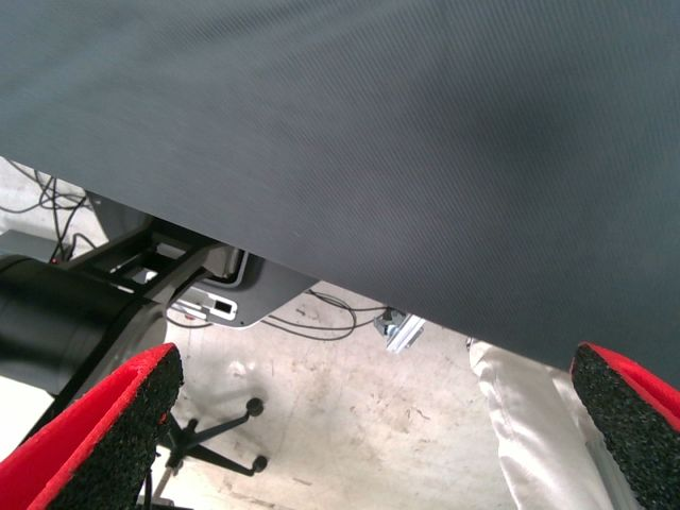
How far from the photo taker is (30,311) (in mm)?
406

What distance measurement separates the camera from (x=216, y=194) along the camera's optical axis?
142 mm

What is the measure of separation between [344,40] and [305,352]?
154.8 cm

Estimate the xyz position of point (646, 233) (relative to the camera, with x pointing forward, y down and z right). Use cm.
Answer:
(12.8, -0.9, 9.6)

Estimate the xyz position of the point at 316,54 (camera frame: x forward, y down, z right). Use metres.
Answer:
(0.113, -0.058, -0.007)

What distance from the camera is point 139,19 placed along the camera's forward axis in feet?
0.38

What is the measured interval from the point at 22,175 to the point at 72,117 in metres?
1.63

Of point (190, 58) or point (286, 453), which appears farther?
point (286, 453)

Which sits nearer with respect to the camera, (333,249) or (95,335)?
(333,249)

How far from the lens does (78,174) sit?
146mm

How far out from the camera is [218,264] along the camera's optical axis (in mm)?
770

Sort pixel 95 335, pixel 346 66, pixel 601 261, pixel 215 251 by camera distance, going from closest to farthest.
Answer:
pixel 346 66 → pixel 601 261 → pixel 95 335 → pixel 215 251

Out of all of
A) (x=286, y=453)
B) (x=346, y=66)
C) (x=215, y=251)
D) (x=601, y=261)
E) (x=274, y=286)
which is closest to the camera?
(x=346, y=66)

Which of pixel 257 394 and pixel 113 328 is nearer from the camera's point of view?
pixel 113 328

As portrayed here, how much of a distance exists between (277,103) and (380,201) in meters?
0.04

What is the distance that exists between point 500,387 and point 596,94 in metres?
1.04

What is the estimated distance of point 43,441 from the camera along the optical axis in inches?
2.52

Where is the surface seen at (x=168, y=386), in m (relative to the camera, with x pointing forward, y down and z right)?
(0.093, 0.028, -0.040)

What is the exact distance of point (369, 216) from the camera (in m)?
0.14

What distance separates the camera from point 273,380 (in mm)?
1722

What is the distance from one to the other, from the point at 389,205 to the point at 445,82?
0.133 feet

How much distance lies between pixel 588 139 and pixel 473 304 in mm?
66

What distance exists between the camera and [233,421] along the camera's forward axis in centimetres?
182.7
